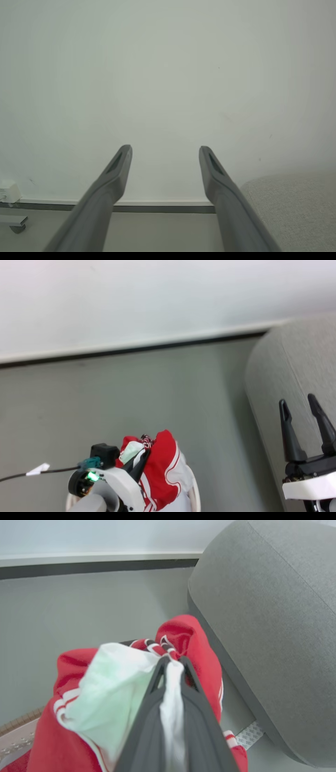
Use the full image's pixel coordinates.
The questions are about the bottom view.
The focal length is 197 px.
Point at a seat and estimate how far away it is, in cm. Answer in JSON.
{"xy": [314, 634], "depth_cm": 32.9}
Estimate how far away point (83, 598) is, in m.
0.559
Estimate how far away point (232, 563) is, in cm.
41.8
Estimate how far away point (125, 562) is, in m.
0.649
